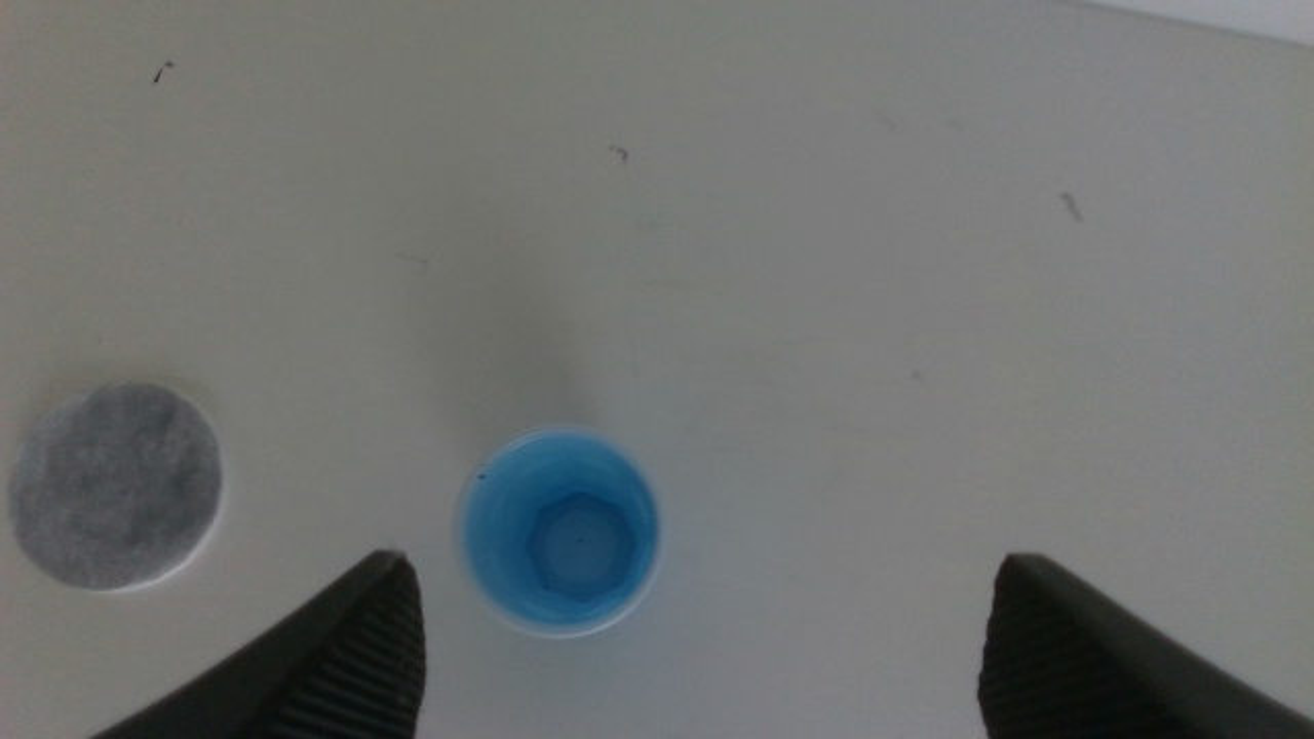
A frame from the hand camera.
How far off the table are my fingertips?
~10.9 in
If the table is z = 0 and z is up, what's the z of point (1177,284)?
~0.0 in
